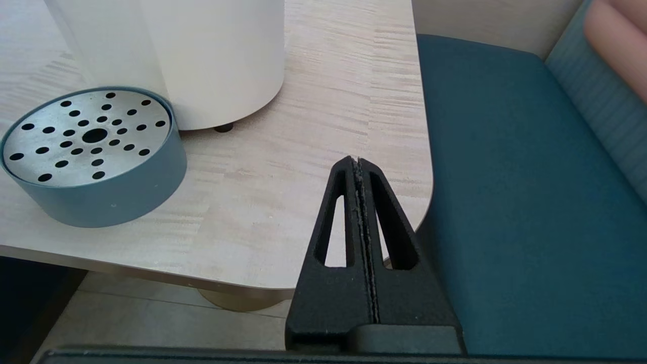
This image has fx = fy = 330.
nearer of the point at column 388, row 76 and the point at column 619, row 217	point at column 388, row 76
viewer distance to the point at column 552, row 234 (centimeters)	63.7
the point at column 318, row 132 depth estimate (centimeters)	33.9
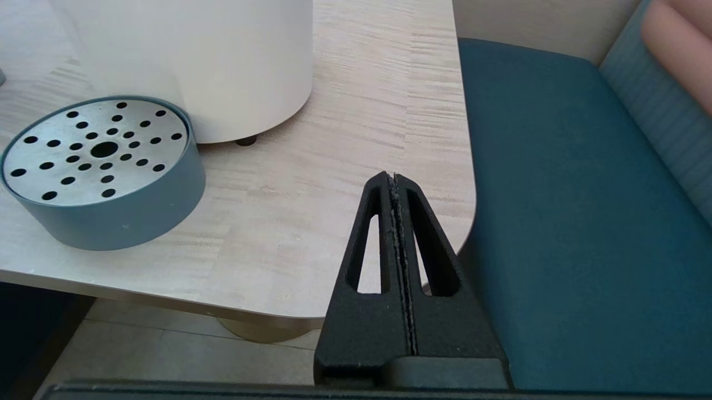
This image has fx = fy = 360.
nearer of the point at column 546, row 155 and the point at column 51, row 105	point at column 51, row 105
viewer distance to the point at column 216, row 120 (centimeters)	29.6
the point at column 569, row 93 depth estimate (centimeters)	97.7
